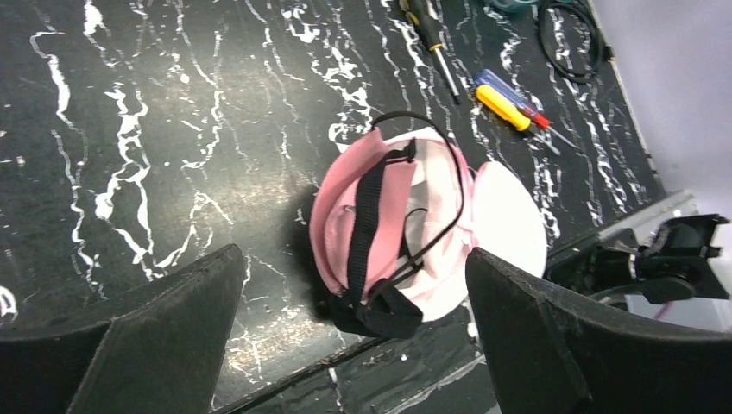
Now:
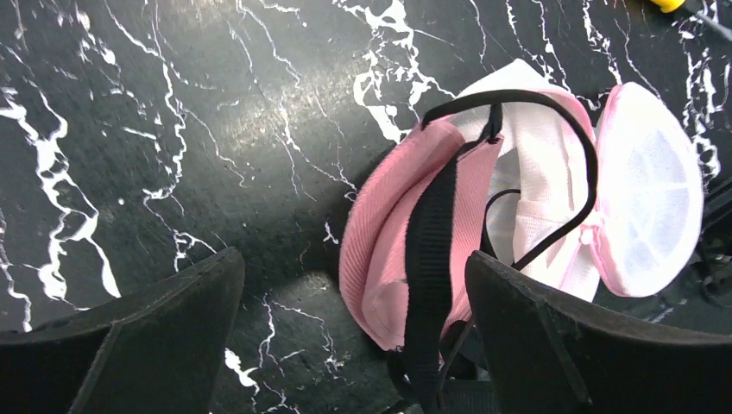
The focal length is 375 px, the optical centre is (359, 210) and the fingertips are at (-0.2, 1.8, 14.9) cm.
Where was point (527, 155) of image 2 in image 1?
[432, 184]
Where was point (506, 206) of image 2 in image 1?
[418, 221]
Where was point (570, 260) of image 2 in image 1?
[457, 254]
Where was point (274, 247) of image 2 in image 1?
[260, 218]
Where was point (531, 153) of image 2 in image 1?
[434, 183]
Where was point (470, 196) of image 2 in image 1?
[394, 196]
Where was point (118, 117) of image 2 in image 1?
[180, 113]
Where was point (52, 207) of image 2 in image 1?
[120, 157]
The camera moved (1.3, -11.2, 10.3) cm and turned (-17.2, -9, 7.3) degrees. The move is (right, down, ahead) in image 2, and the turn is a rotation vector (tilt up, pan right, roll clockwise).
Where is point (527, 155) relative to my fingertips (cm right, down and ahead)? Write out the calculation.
In image 1: (432, 184)
Lens distortion: small
With the camera's turn undone = (432, 184) rotated by (17.2, 9, -7.3) degrees = (492, 46)
Disparity in y = 46 - 155 = -109 px
Pixels from centre = 46 - 210 = -164 px
Depth = (focal length · move down - pixels from centre · move ahead) / disparity = (375 · (-11.2) - (-164) · 10.3) / (-109) = (-4200 - (-1689.2)) / (-109) = -2510.8 / (-109) = 23.0 cm
Right of the camera = (x - centre x) · depth / focal length = (527 - 359) · 23.0 / 375 = 10.3 cm
Down from the camera = (y - centre y) · depth / focal length = (155 - 210) · 23.0 / 375 = -3.4 cm
Offset = (right, down, depth) - fingertips = (10.3, -3.4, 23.0) - (-0.2, 1.8, 14.9) = (10.5, -5.2, 8.1) cm
Is that point where the fingertips would close? no
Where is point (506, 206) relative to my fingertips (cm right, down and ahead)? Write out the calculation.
In image 1: (418, 221)
Lens distortion: small
With the camera's turn undone = (418, 221) rotated by (17.2, 9, -7.3) degrees = (478, 92)
Disparity in y = 92 - 206 = -114 px
Pixels from centre = 92 - 210 = -118 px
Depth = (focal length · move down - pixels from centre · move ahead) / disparity = (375 · (-11.2) - (-118) · 10.3) / (-114) = (-4200 - (-1215.4)) / (-114) = -2984.6 / (-114) = 26.2 cm
Right of the camera = (x - centre x) · depth / focal length = (506 - 359) · 26.2 / 375 = 10.3 cm
Down from the camera = (y - centre y) · depth / focal length = (206 - 210) · 26.2 / 375 = -0.3 cm
Offset = (right, down, depth) - fingertips = (10.3, -0.3, 26.2) - (-0.2, 1.8, 14.9) = (10.5, -2.1, 11.3) cm
Is that point where the fingertips would close? no
